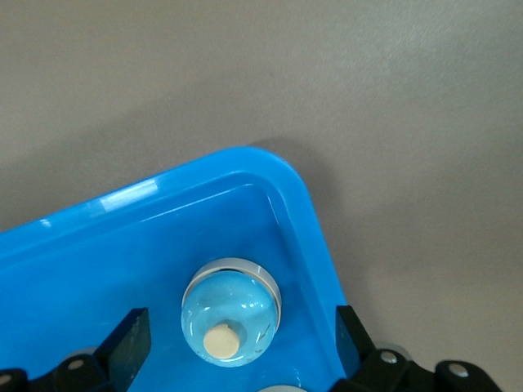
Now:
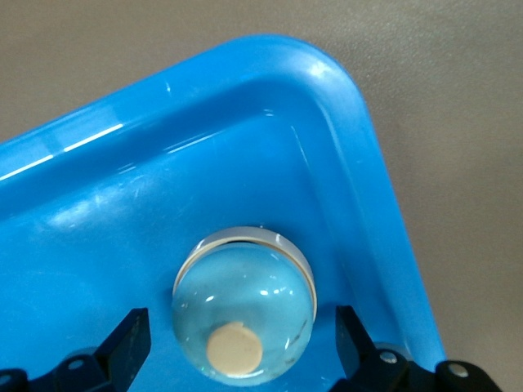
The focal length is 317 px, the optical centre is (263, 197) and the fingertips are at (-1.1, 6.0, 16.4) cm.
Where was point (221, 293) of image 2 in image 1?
[214, 305]
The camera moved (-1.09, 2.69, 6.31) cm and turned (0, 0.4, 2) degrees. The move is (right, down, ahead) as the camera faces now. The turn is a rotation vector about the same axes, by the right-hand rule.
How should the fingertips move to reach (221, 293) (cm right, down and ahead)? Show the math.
Same point in image 1: (214, 305)
Lens distortion: small
With the camera's turn undone = (214, 305) rotated by (0, -0.4, -2) degrees = (216, 307)
Parallax in y = 307 - 293 = 14 px
Pixels from centre = 307 - 197 = 110 px
Depth = (focal length · move down - pixels from centre · move ahead) / parallax = (317 · 2.69 - 110 · 6.31) / 14 = (852.73 - 694.1) / 14 = 158.63 / 14 = 11.3 cm
Right of the camera = (x - centre x) · depth / focal length = (221 - 263) · 11.3 / 317 = -1.5 cm
Down from the camera = (y - centre y) · depth / focal length = (293 - 197) · 11.3 / 317 = 3.4 cm
Offset = (right, down, depth) - fingertips = (-1.5, 3.4, 11.3) - (-1.1, 6.0, 16.4) = (-0.4, -2.6, -5.1) cm
Between the fingers? no
